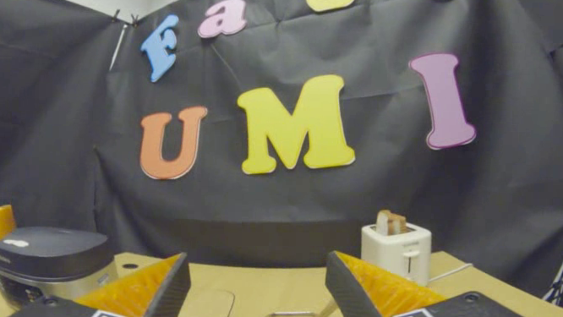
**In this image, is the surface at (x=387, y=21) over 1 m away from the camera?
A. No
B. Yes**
A

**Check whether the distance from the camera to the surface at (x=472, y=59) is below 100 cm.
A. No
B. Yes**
B

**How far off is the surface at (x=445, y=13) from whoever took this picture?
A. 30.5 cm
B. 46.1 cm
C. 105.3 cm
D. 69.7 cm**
D

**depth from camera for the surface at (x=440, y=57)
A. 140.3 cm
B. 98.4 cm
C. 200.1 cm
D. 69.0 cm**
D

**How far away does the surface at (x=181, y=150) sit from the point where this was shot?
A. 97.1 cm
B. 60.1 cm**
A

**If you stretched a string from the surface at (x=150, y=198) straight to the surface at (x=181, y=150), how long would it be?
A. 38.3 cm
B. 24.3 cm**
B

